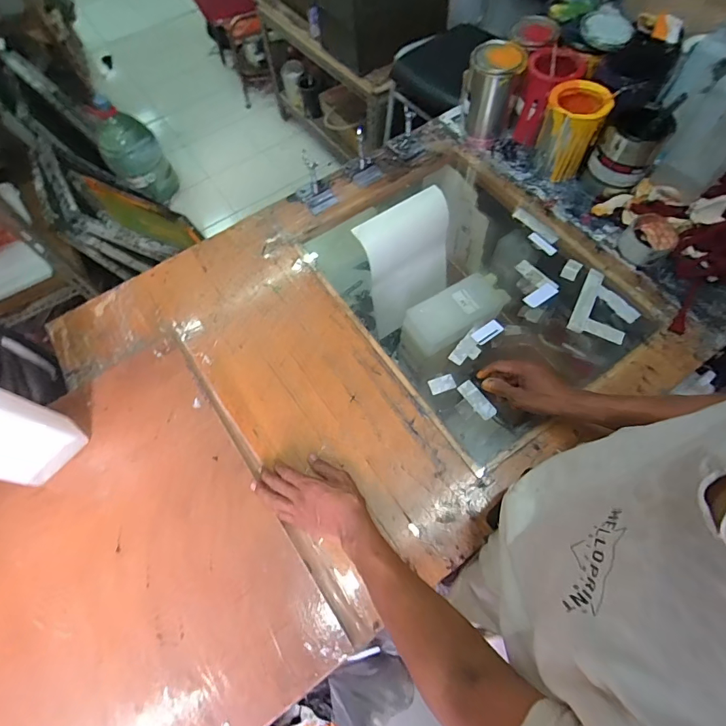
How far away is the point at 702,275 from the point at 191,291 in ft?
2.988

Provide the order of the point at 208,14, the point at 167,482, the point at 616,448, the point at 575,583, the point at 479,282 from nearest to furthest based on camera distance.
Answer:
1. the point at 575,583
2. the point at 616,448
3. the point at 167,482
4. the point at 479,282
5. the point at 208,14

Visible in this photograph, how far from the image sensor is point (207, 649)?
52.7 centimetres

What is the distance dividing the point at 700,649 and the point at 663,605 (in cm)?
2.4

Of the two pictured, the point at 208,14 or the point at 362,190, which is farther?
the point at 208,14

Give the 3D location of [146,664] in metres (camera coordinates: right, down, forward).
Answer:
(-0.270, 0.376, 0.521)

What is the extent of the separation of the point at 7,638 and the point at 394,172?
98.5 cm

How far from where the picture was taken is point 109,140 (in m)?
1.513

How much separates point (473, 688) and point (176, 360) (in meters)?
0.610

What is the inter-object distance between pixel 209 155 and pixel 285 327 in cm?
146.5

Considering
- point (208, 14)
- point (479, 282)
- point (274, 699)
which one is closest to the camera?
point (274, 699)

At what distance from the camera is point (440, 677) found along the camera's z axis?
0.363 meters

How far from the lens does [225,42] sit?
77.75 inches

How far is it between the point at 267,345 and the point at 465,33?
1.020m

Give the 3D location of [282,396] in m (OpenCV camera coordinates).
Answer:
(-0.131, 0.054, 0.680)

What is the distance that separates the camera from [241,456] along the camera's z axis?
63.7cm

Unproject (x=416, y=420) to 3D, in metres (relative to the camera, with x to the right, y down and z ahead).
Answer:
(0.084, 0.090, 0.658)

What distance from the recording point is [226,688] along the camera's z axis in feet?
1.660

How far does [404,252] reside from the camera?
2.851 ft

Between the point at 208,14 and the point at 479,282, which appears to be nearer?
the point at 479,282

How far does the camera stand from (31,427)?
0.548m

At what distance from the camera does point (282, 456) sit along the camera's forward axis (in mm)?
638

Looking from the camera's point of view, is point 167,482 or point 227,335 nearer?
point 167,482
